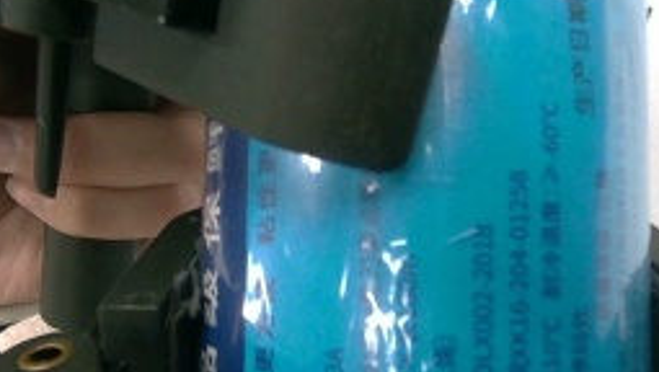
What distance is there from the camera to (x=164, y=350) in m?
0.07

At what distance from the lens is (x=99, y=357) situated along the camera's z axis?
0.07 m

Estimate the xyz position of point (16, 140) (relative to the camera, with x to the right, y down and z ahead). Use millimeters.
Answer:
(-77, -11, 141)

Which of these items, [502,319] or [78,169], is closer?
[502,319]

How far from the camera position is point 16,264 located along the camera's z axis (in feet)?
0.57

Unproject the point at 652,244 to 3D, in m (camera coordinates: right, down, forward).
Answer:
(0.047, 0.008, 0.079)

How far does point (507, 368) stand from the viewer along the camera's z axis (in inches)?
2.20

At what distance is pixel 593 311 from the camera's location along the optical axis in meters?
0.06

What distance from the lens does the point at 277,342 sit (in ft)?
0.20

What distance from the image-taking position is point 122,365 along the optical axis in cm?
6.9

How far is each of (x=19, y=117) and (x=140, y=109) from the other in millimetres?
29

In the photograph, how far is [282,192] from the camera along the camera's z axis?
0.200ft

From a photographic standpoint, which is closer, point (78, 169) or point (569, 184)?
point (569, 184)

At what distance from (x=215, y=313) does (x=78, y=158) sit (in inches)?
3.62

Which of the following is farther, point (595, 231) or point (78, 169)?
point (78, 169)

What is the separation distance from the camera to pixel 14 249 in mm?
172

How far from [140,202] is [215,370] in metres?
0.10

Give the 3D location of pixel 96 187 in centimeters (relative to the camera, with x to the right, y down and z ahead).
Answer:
(-6.1, 0.0, 15.0)

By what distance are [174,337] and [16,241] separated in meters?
0.13
